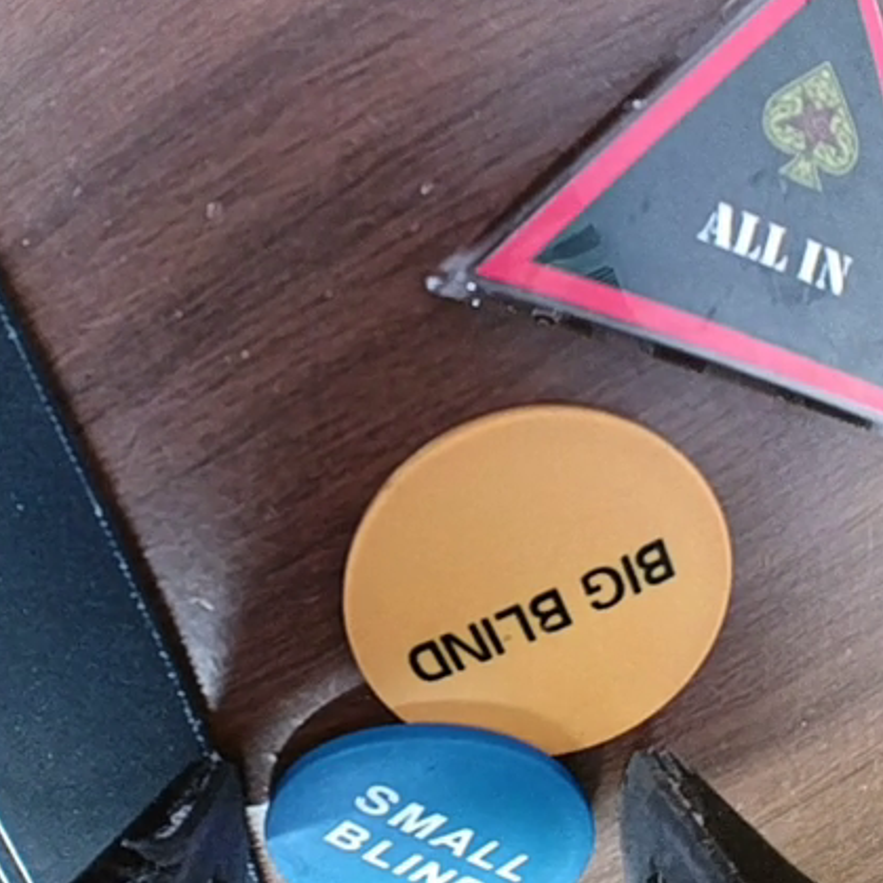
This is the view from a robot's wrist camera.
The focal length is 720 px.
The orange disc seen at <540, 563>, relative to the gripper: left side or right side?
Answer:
Right, that's it.
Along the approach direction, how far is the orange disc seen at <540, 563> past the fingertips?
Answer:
The orange disc seen at <540, 563>: 6 millimetres.
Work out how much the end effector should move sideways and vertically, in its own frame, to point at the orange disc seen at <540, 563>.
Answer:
It's 13 millimetres to the right and 37 millimetres up.
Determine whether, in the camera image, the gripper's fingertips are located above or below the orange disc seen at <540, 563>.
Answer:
The gripper's fingertips appear below the orange disc seen at <540, 563> in the camera image.
